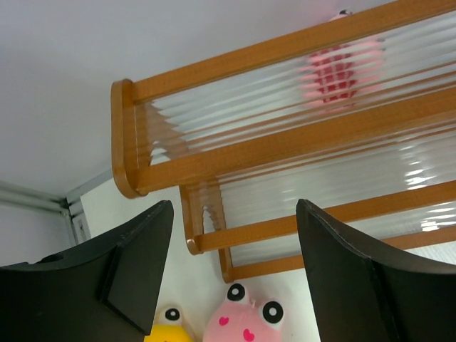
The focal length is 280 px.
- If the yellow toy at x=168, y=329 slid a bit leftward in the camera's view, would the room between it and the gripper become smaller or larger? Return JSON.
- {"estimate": "larger"}
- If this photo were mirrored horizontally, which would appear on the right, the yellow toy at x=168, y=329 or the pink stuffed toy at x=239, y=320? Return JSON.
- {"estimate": "the yellow toy"}
